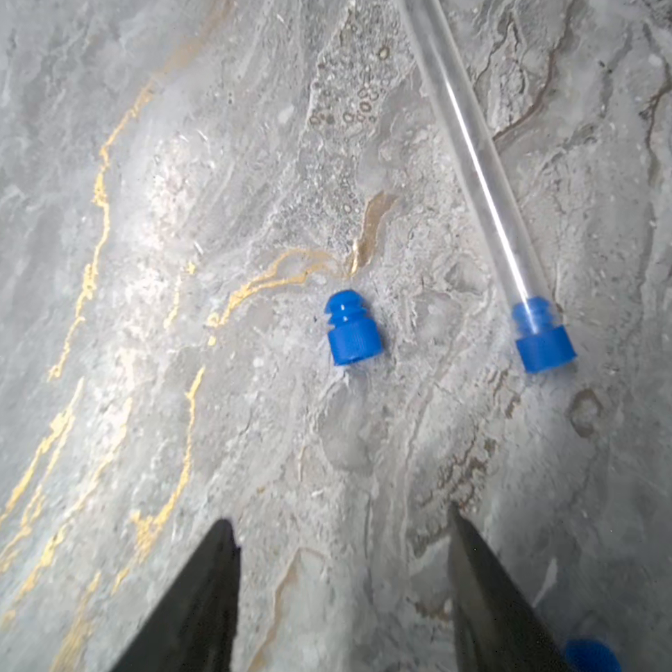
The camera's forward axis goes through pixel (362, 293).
Q1. from the fingertips to the loose blue stopper, what's the x, y, z offset in centimetres? axes are x right, y up, z forward.
A1. (-0.1, 3.8, 4.8)

